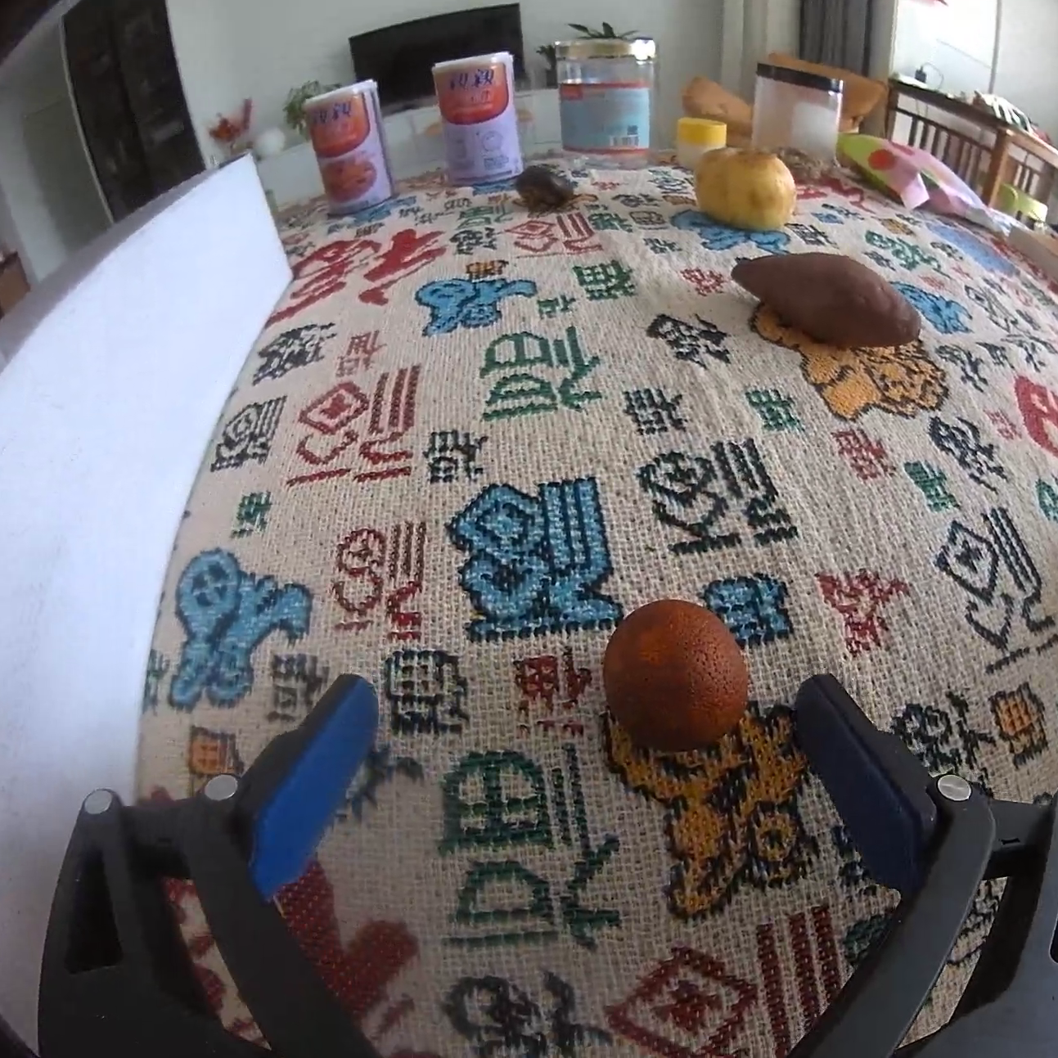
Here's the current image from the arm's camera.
Operator: Of the yellow pear-like fruit at <744, 187> and the small orange at <676, 679>, which object has the smaller physical size?
Robot: The small orange.
Operator: Vertically in the frame, which direction is the small orange at <676, 679> from the yellow pear-like fruit at <744, 187>: down or up?
Robot: Down.
Operator: If the robot picked up the yellow pear-like fruit at <744, 187> and set it down at the small orange at <676, 679>, would the object move farther from the camera or closer to the camera?
Robot: Closer.
